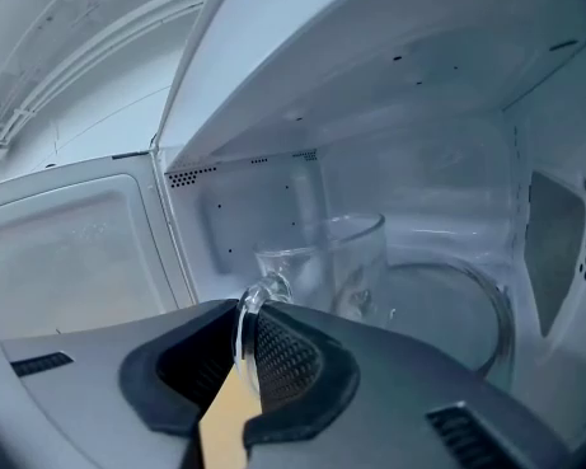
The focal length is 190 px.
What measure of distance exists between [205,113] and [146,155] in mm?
149

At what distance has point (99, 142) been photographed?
1.356 meters

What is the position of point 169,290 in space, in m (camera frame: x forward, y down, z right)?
(0.195, 0.072, -0.141)

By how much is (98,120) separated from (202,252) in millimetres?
2740

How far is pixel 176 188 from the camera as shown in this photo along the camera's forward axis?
0.179 m

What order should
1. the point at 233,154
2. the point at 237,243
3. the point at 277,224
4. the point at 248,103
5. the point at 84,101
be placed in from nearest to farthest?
the point at 248,103 < the point at 233,154 < the point at 237,243 < the point at 277,224 < the point at 84,101

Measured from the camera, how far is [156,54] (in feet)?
3.805

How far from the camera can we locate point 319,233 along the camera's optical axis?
0.356 m

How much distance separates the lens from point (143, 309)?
0.175 m

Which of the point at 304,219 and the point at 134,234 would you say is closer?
the point at 134,234

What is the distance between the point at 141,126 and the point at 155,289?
2212 mm

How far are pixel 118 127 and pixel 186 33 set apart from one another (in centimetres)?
133.2

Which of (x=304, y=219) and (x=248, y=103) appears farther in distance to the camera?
(x=304, y=219)

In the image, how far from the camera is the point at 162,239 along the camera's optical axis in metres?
0.181

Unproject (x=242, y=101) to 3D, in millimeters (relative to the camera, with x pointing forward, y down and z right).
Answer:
(59, -49, -17)

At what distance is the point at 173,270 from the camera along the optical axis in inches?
7.70

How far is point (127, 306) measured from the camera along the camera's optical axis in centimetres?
16.2
